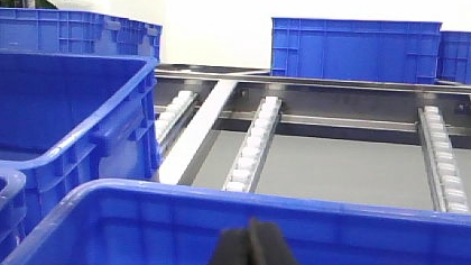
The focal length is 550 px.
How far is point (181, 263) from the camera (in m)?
0.470
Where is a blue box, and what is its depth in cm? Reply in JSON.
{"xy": [388, 51], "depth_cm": 142.0}
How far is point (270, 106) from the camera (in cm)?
106.5
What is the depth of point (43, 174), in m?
0.497
